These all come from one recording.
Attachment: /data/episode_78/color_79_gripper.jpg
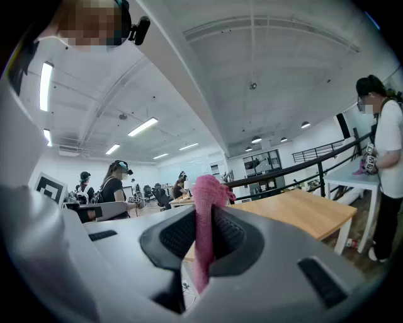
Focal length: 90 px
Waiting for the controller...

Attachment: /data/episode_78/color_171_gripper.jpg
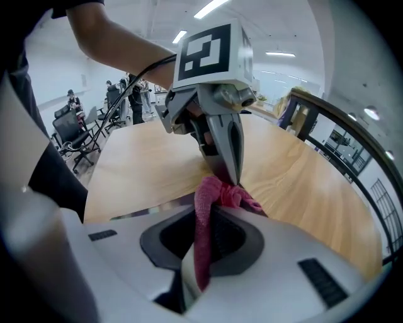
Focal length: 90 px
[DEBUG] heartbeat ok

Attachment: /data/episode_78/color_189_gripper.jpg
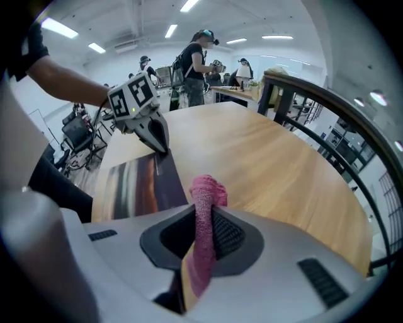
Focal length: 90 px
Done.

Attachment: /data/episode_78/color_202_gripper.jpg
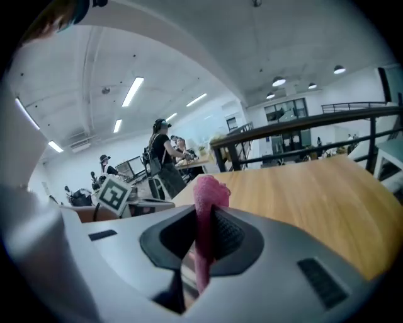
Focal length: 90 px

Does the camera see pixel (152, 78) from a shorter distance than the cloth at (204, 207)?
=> No
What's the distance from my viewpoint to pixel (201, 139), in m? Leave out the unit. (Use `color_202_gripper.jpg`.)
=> 5.82
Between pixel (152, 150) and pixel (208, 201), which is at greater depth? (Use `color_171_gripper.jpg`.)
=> pixel (152, 150)
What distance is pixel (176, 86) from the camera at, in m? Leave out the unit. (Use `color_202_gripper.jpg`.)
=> 3.53
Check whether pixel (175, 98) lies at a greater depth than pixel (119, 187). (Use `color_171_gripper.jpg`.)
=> No
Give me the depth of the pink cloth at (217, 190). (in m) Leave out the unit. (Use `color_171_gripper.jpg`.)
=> 0.11
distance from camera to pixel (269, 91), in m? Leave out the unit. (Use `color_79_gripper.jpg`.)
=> 2.44
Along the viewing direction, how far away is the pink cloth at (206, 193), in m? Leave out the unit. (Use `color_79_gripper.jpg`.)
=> 0.10
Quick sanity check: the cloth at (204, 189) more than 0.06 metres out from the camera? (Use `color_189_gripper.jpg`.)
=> Yes
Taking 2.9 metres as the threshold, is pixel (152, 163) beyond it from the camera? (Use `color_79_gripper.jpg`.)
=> Yes
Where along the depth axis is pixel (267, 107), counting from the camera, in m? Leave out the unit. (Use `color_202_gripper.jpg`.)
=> 4.69
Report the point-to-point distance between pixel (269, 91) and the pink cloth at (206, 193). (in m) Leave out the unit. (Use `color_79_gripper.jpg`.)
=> 4.00
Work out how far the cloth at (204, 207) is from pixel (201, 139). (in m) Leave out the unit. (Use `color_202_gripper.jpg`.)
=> 5.86
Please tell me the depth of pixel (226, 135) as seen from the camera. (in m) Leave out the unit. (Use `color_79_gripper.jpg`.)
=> 5.30
